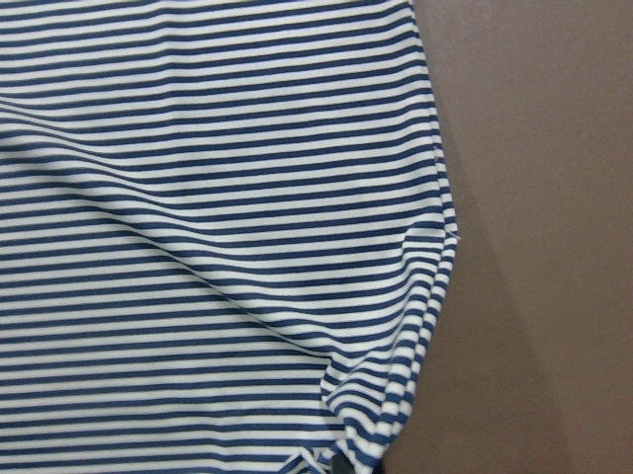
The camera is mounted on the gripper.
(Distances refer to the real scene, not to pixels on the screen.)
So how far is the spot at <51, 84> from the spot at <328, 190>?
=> approximately 5.4 inches
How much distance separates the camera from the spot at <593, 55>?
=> approximately 7.7 inches
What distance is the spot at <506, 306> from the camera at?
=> approximately 7.6 inches
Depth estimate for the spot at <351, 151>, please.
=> approximately 7.9 inches
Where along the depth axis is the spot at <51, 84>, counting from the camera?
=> approximately 8.3 inches
